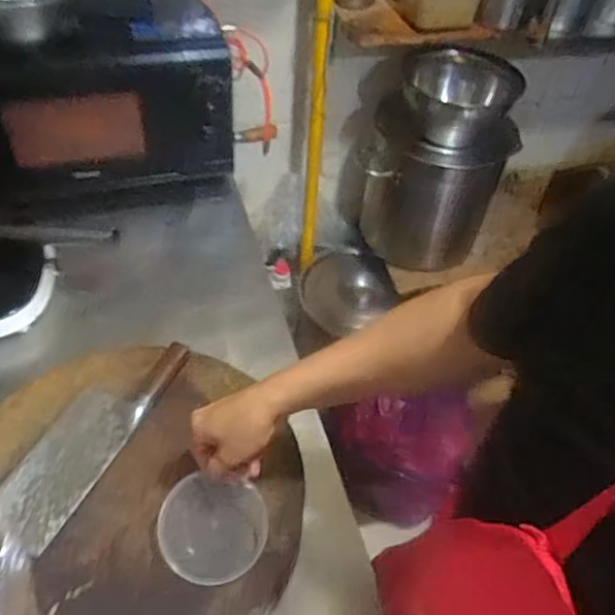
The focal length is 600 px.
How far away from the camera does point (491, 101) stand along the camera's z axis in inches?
52.65

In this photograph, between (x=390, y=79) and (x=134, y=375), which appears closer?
(x=134, y=375)

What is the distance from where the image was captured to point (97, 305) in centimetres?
100.0

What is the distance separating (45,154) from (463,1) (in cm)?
96.8

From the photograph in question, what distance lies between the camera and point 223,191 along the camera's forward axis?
1.256 meters

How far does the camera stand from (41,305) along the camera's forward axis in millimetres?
946

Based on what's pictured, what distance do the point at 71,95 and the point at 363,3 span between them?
0.671 metres

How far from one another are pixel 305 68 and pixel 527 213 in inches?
31.81

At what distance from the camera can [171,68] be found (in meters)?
1.048

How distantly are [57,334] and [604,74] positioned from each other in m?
1.623

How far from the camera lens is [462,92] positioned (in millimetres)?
1464

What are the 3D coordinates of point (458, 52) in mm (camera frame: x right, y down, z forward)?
(359, -607, 1428)

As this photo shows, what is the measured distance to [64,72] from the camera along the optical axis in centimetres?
100.5

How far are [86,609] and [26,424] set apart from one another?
0.243m

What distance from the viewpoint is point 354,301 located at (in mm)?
1646

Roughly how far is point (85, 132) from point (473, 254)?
41.04 inches

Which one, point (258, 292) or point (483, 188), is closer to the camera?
point (258, 292)

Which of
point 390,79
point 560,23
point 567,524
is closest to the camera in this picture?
point 567,524

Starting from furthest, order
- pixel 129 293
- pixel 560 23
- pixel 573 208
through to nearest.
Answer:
pixel 573 208 > pixel 560 23 > pixel 129 293

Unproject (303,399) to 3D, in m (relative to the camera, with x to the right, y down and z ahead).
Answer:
(-0.004, 0.091, 0.592)

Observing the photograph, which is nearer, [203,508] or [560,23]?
[203,508]

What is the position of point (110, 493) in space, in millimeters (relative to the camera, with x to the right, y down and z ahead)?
(-232, 220, 710)

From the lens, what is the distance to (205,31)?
1110mm
